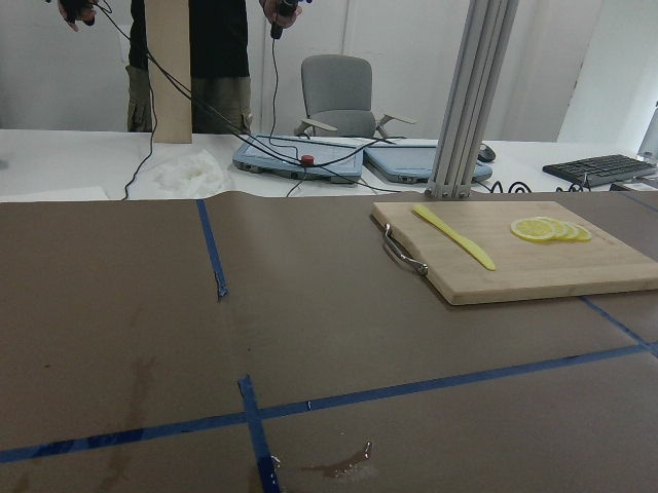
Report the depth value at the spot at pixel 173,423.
Roughly 33.5 cm
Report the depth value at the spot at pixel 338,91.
Roughly 225.8 cm
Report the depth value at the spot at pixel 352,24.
Roughly 249.4 cm
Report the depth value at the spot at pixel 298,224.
Roughly 64.3 cm
